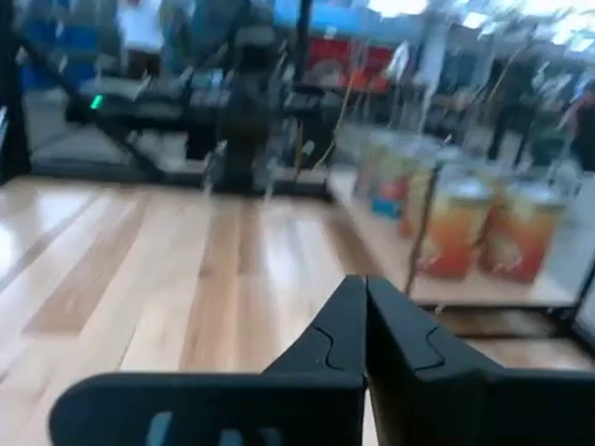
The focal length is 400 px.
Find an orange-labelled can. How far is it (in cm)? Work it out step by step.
Location: (523, 222)
Edge pixels: (502, 276), (538, 184)
Apparent size = √((538 - 502)² + (276 - 184)²) = 99 px
Real size ≈ 11.0 cm
Distance = focal length · real size / apparent size = 400 · 11.0 / 99 = 44.4 cm
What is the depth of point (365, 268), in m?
0.527
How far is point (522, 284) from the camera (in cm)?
44.3
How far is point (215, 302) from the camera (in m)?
0.413
